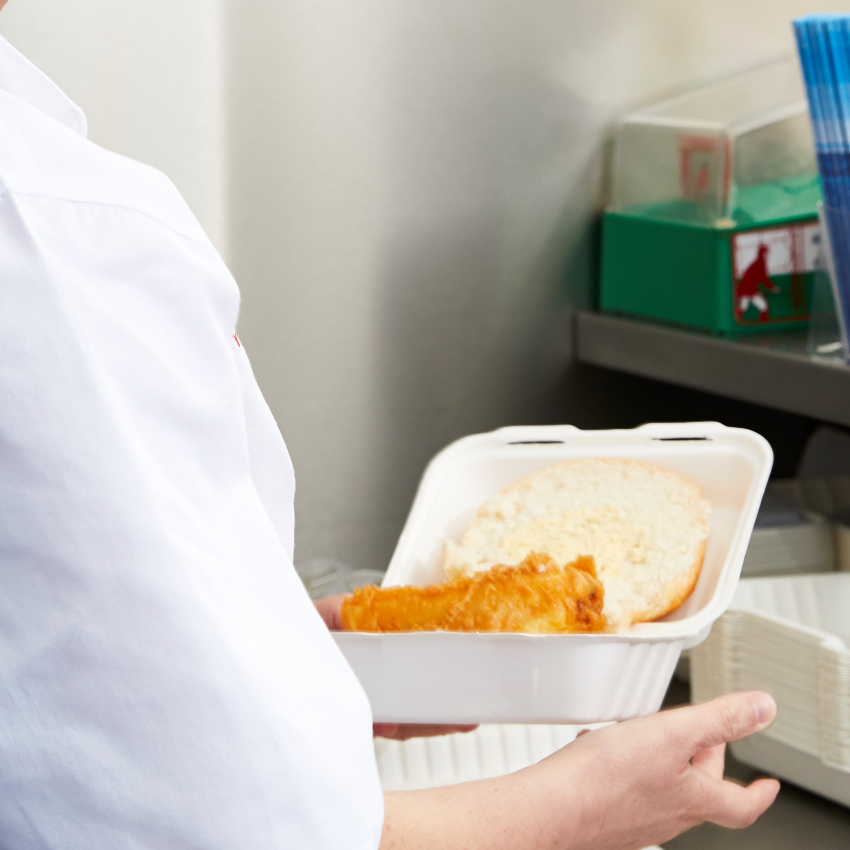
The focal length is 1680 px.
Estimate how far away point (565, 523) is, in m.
0.987
